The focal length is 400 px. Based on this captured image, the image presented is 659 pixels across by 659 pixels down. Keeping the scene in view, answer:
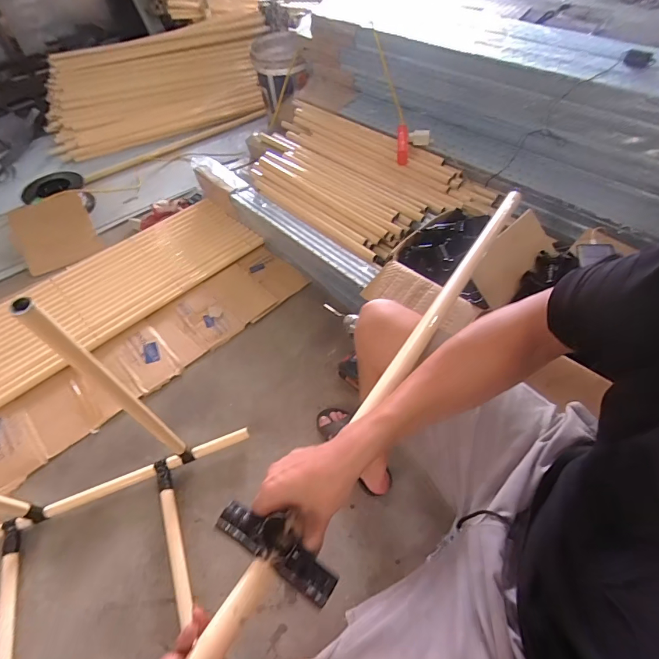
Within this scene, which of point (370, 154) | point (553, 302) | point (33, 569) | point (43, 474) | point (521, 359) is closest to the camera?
point (553, 302)

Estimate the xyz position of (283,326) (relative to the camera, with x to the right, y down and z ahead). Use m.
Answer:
(-0.140, -0.010, 1.208)

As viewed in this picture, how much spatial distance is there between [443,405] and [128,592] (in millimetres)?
806

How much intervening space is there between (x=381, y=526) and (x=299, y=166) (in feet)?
3.867

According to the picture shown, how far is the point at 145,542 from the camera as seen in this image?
33.89 inches

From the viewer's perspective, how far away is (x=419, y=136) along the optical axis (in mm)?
1418

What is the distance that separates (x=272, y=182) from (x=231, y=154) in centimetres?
51.4

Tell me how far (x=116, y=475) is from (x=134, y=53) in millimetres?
2143

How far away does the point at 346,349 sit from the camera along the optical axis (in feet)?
3.769

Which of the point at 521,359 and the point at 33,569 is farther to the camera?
the point at 33,569

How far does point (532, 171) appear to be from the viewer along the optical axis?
1237 mm

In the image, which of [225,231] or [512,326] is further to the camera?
[225,231]

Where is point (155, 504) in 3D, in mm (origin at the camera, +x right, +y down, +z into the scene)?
(-398, 401, 911)

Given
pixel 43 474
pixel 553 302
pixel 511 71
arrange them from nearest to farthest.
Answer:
pixel 553 302, pixel 43 474, pixel 511 71

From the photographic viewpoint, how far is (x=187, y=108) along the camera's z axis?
2.047 m

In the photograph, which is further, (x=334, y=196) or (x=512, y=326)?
(x=334, y=196)

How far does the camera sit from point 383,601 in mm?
475

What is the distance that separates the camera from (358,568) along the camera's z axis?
2.772 feet

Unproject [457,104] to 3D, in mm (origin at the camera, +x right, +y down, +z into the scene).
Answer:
(438, -772, 1359)

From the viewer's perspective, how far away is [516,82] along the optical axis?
124.2 cm

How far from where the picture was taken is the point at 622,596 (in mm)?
270

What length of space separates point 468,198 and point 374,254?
43.3cm

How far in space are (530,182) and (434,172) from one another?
1.015ft
